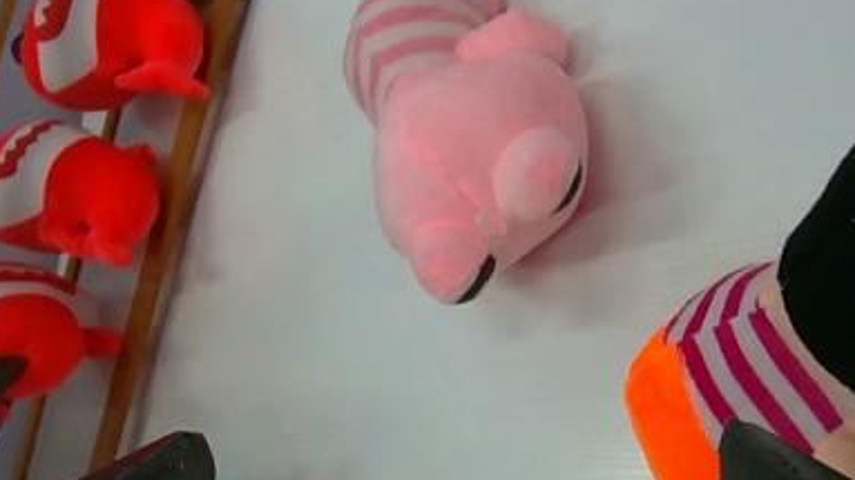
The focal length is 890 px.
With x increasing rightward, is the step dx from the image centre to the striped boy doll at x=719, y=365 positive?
Yes
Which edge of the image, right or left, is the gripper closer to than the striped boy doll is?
Left
